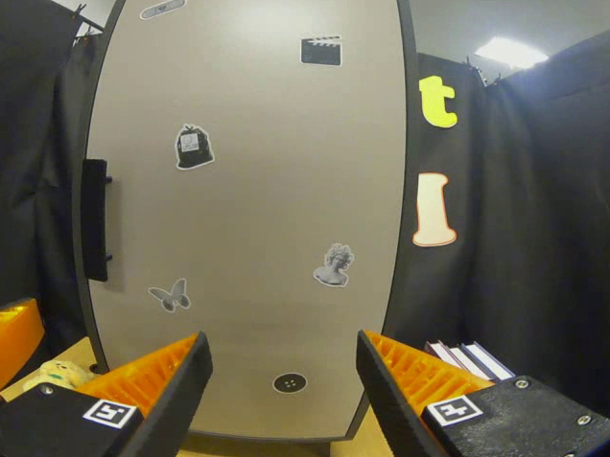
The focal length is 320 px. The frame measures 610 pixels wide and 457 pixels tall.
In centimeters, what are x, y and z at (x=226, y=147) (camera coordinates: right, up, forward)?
(-8.0, 9.5, 29.8)

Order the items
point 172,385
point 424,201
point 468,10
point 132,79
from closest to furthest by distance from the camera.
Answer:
point 172,385
point 132,79
point 424,201
point 468,10

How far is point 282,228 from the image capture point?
1.040 ft

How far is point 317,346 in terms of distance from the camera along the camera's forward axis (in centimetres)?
34.3

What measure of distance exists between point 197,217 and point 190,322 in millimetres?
142

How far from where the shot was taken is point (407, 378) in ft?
0.350

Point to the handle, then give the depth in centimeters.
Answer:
(94, 218), 27.8 centimeters

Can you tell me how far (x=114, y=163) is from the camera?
0.944 feet

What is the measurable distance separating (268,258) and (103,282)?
0.679 feet

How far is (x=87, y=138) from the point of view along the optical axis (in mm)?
278

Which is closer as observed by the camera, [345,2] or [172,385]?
[172,385]

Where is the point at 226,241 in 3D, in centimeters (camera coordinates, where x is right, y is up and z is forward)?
(-8.2, -1.7, 31.5)

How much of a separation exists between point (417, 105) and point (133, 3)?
0.404m

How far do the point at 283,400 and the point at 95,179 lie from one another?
1.282 feet

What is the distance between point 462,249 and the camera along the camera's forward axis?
38.72 inches

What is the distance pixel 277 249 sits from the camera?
320mm

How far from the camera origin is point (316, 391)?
0.355 metres

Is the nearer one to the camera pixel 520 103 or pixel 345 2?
pixel 345 2
